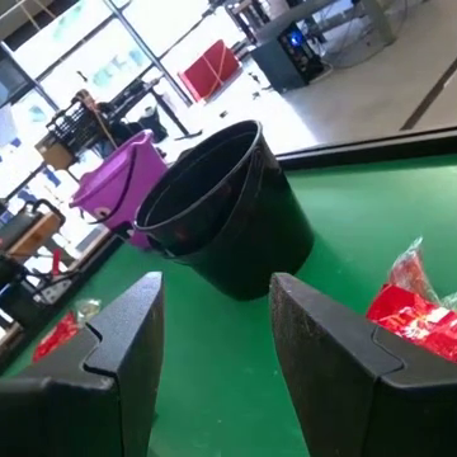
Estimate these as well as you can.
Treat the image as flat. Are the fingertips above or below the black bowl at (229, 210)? below
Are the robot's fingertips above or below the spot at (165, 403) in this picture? above
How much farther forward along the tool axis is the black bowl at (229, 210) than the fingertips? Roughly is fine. approximately 21 cm
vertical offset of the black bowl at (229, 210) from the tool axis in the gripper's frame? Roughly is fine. down by 5 cm
